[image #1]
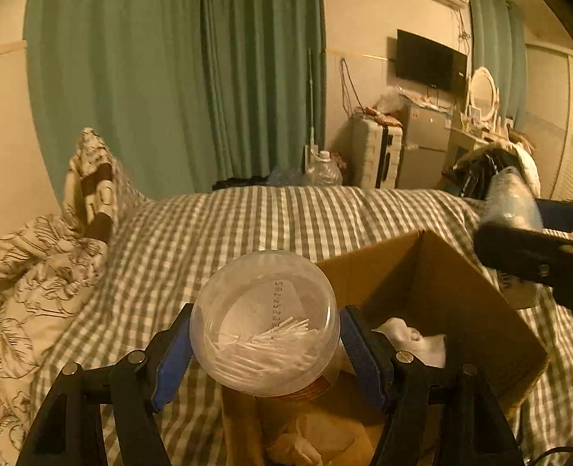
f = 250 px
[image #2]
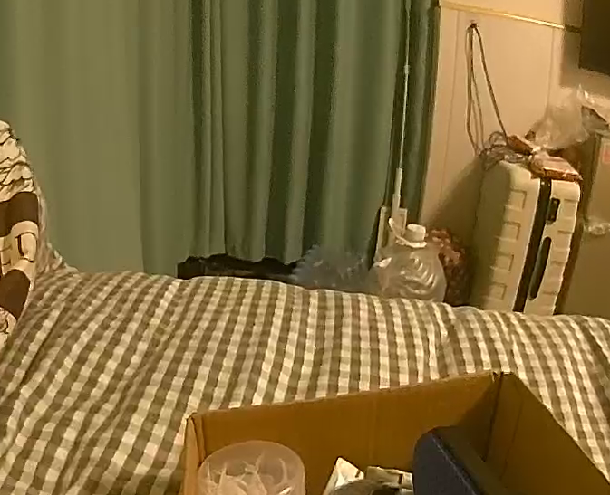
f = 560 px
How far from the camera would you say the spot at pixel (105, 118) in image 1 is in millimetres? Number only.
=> 622
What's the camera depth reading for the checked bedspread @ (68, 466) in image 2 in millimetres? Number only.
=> 362
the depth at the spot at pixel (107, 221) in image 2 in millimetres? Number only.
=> 1390
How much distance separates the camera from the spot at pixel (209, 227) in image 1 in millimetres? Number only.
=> 393
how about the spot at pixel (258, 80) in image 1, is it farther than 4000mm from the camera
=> No.
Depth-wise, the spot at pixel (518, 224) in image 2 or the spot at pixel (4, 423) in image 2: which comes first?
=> spot at pixel (4, 423) in image 2
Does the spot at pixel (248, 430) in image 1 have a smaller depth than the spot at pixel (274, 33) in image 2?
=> Yes.
